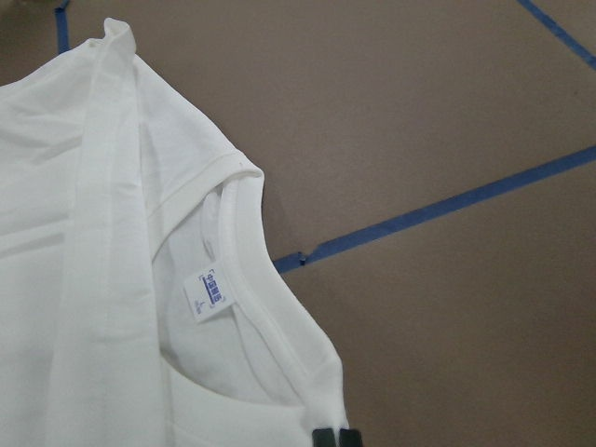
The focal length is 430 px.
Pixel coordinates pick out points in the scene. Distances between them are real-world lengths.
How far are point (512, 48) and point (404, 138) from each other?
0.134 meters

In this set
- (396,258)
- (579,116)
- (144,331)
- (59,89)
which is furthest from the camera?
(59,89)

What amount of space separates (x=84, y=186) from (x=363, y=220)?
182 millimetres

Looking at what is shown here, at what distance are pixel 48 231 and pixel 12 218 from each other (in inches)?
1.21

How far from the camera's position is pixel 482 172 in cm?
28.4

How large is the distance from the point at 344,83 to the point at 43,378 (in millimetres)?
282

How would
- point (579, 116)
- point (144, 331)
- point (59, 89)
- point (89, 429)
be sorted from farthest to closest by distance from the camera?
1. point (59, 89)
2. point (579, 116)
3. point (144, 331)
4. point (89, 429)

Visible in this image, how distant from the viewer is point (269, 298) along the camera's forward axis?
0.726ft

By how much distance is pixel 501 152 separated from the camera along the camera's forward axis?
292 millimetres

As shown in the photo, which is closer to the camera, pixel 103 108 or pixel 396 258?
pixel 396 258

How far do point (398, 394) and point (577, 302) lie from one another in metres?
0.112

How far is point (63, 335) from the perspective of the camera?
232 millimetres

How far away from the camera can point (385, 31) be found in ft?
1.215

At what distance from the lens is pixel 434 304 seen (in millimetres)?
238

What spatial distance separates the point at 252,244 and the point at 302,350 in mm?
70

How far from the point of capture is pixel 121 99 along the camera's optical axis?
319mm

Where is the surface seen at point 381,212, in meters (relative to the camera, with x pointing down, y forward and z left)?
(-0.006, 0.273, -0.052)

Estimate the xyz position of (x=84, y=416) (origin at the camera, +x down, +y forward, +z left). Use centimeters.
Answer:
(9.3, 20.6, 10.3)

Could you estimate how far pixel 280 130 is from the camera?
0.317 metres

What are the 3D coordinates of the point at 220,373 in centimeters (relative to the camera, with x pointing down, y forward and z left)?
(7.8, 22.1, 4.1)

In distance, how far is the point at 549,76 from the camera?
0.327 meters

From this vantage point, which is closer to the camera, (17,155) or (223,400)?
(223,400)

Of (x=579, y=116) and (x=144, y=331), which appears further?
(x=579, y=116)
